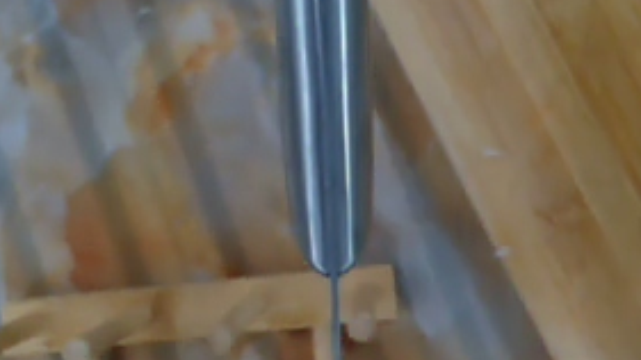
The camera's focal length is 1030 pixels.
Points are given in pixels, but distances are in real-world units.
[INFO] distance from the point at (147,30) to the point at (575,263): 20 cm
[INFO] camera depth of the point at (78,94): 43 cm
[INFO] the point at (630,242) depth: 40 cm
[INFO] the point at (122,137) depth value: 43 cm
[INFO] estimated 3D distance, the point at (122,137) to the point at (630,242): 21 cm
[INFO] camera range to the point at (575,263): 40 cm
